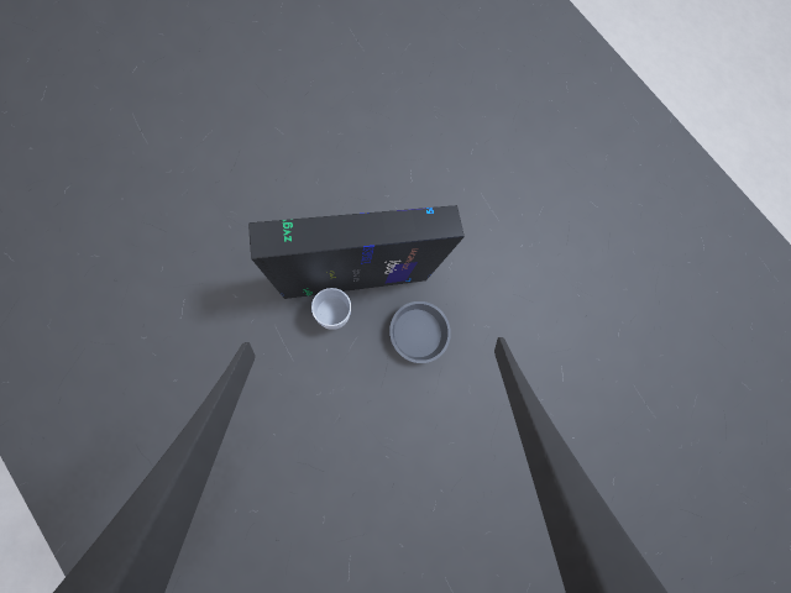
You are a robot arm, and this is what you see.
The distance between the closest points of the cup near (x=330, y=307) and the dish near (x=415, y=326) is 2.1 inches.
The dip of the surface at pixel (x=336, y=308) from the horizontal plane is 1 deg.
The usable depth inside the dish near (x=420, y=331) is 0.6 inches.
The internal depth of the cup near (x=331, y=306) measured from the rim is 1.6 inches.
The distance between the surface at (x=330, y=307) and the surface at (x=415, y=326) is 4.7 inches.
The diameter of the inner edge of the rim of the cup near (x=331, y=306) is 1.7 inches.
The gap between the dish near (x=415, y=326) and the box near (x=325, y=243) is 1.2 inches.
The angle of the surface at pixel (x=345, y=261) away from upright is 0 deg.
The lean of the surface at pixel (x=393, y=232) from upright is 90 deg.
